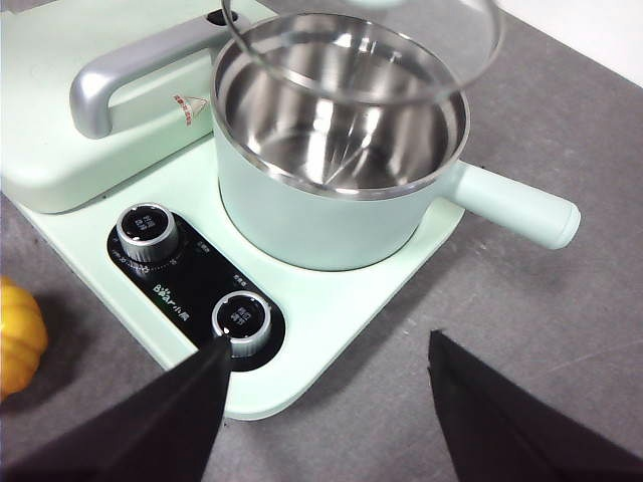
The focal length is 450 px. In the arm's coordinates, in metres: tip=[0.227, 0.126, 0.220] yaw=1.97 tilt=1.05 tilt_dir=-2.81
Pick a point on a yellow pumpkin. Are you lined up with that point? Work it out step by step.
Yellow pumpkin: pixel (23, 333)
Going straight down, the gripper lands: below the picture
Offset right in the picture ≈ -0.163 m
Offset up in the picture ≈ 0.067 m
Picture right, in the arm's axes = (cos(yaw), sin(yaw)) = (cos(1.97), sin(1.97)) = (-0.389, 0.921)
Picture up, in the arm's axes = (-sin(yaw), cos(yaw)) = (-0.921, -0.389)
Move = offset right × picture right + offset up × picture up = -0.163 × (-0.389, 0.921) + 0.067 × (-0.921, -0.389) = (0.002, -0.176) m
Goal = tip + move = (0.227, 0.126) + (0.002, -0.176) = (0.229, -0.050) m
Length of the move = √(0.002² + (-0.176)²) = 0.176 m
Lined up (within 0.02 m)? 0.176 ≥ 0.02, so no
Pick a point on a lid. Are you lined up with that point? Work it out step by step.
Lid: pixel (412, 50)
Going straight down, the gripper lands: below the picture
Offset right in the picture ≈ 0.058 m
Offset up in the picture ≈ 0.230 m
Picture right, in the arm's axes = (cos(yaw), sin(yaw)) = (cos(1.97), sin(1.97)) = (-0.389, 0.921)
Picture up, in the arm's axes = (-sin(yaw), cos(yaw)) = (-0.921, -0.389)
Move = offset right × picture right + offset up × picture up = 0.058 × (-0.389, 0.921) + 0.230 × (-0.921, -0.389) = (-0.234, -0.036) m
Goal = tip + move = (0.227, 0.126) + (-0.234, -0.036) = (-0.007, 0.090) m
Length of the move = √((-0.234)² + (-0.036)²) = 0.237 m
Lined up (within 0.02 m)? 0.237 ≥ 0.02, so no
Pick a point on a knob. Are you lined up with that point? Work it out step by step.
Knob: pixel (146, 226)
Going straight down, the gripper lands: below the picture
Offset right in the picture ≈ -0.099 m
Offset up in the picture ≈ 0.124 m
Picture right, in the arm's axes = (cos(yaw), sin(yaw)) = (cos(1.97), sin(1.97)) = (-0.389, 0.921)
Picture up, in the arm's axes = (-sin(yaw), cos(yaw)) = (-0.921, -0.389)
Move = offset right × picture right + offset up × picture up = -0.099 × (-0.389, 0.921) + 0.124 × (-0.921, -0.389) = (-0.076, -0.139) m
Goal = tip + move = (0.227, 0.126) + (-0.076, -0.139) = (0.151, -0.013) m
Length of the move = √((-0.076)² + (-0.139)²) = 0.158 m
Lined up (within 0.02 m)? 0.158 ≥ 0.02, so no
